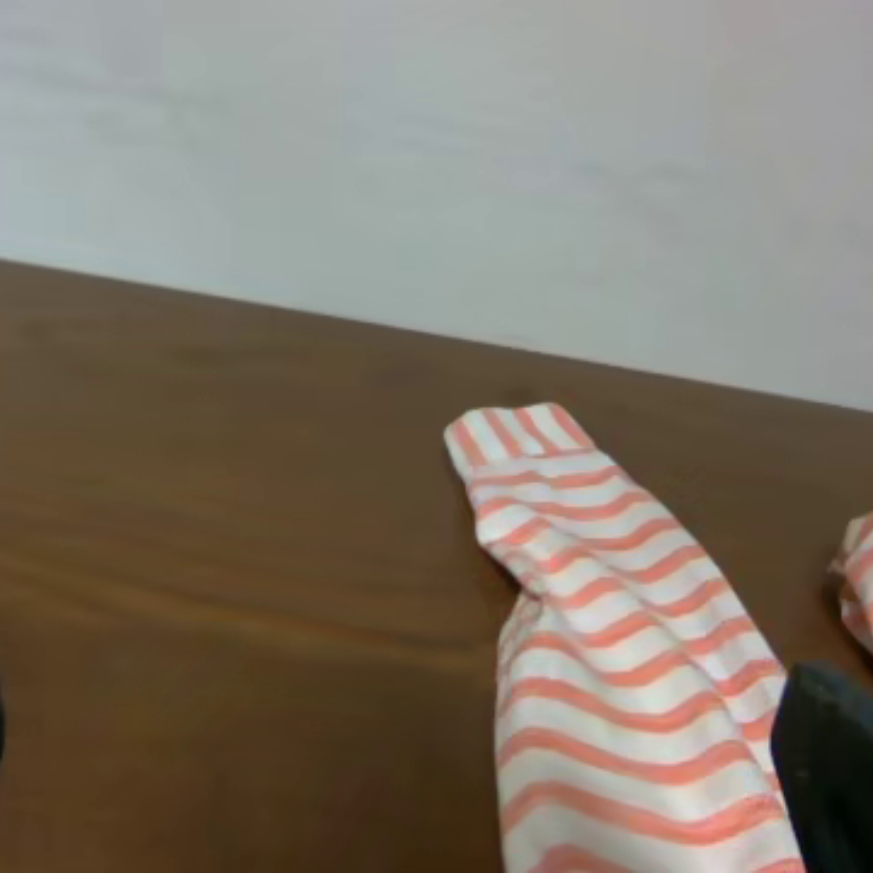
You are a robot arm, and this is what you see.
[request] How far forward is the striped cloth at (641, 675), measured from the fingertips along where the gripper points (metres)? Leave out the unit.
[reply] 0.179
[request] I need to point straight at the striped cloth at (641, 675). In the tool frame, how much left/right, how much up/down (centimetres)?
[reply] right: 10.2, down: 15.1
